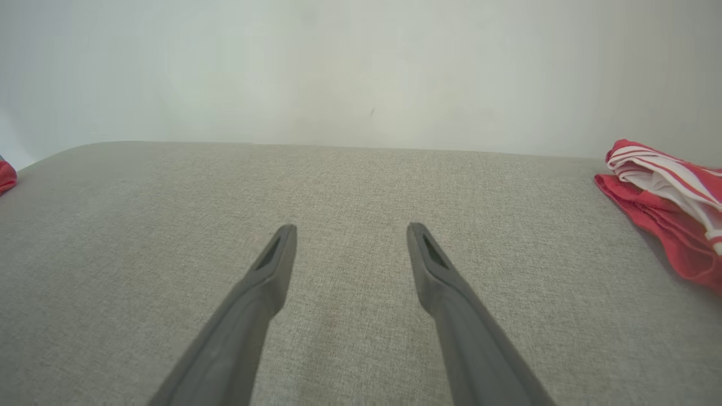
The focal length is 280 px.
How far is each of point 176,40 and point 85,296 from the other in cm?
49.6

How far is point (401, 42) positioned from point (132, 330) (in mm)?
444

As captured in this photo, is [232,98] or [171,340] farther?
[232,98]

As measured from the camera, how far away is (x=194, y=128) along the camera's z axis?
57.1cm

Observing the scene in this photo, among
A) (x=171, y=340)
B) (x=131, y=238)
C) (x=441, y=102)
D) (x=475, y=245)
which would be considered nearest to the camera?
(x=171, y=340)

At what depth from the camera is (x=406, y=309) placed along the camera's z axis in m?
0.153

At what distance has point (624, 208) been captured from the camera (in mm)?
205

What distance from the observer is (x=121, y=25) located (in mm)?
479

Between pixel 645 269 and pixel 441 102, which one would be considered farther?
pixel 441 102

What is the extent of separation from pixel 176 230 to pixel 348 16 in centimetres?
37.1

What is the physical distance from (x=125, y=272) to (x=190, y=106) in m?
0.479

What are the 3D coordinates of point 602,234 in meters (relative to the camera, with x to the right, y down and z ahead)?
(0.169, 0.008, 0.188)

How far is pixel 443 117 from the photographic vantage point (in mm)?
437

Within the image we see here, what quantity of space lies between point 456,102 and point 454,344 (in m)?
0.430

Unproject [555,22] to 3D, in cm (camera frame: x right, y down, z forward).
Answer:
(24.5, -25.4, 33.5)

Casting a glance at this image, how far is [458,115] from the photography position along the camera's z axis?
430mm

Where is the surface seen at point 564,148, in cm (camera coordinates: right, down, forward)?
(31.1, -11.5, 41.5)

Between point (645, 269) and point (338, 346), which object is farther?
point (645, 269)

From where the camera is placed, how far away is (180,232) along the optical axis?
0.216 m

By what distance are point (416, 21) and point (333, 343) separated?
1.382ft

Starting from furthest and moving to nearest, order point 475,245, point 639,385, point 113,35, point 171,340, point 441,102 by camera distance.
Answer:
point 113,35 > point 441,102 > point 475,245 > point 171,340 > point 639,385

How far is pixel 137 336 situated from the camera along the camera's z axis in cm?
15.1

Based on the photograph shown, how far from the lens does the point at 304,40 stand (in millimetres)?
421
